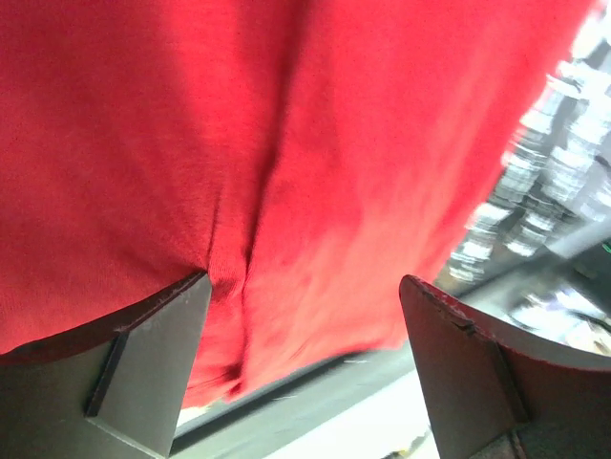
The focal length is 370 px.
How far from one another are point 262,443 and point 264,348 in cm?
18.0

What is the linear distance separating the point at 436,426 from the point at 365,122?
10.2 centimetres

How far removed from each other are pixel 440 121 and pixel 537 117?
6.6cm

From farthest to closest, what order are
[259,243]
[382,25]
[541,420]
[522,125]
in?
[522,125]
[259,243]
[382,25]
[541,420]

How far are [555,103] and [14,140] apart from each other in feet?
0.719

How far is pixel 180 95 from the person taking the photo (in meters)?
0.100

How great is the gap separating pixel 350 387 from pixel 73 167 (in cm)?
30.3

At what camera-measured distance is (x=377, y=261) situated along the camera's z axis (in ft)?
0.675

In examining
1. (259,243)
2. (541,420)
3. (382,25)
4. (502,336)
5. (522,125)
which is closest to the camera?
(541,420)

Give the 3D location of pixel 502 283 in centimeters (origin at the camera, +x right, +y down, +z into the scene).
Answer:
(17.8, 4.6, 33.6)

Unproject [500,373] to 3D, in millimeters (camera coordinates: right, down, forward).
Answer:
(38, 28, 73)

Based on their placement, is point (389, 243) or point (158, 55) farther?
point (389, 243)

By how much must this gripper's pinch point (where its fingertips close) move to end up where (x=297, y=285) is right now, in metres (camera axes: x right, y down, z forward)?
(-0.003, 0.006, 0.030)

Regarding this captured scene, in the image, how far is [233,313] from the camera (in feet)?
0.550

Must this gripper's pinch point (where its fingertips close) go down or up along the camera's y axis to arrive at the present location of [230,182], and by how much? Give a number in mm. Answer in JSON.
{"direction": "up", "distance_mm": 37}

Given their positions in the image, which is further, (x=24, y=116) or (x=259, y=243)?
(x=259, y=243)

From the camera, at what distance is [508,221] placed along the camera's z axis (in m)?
0.253

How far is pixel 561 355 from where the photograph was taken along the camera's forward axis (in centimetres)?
7.1

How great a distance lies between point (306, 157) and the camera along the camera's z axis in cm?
13.3

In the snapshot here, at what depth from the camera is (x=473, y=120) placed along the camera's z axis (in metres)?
0.164

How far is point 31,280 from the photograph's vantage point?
4.64 inches

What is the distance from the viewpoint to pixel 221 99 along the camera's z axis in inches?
4.20

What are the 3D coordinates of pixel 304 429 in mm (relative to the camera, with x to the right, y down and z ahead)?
(-3, 190, 358)

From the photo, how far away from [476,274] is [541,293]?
6.85 inches

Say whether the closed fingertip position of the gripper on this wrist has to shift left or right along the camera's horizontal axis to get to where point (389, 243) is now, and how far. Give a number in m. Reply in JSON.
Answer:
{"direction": "right", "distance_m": 0.046}

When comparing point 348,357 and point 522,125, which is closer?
point 522,125

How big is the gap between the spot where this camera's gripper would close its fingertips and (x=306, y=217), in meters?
0.026
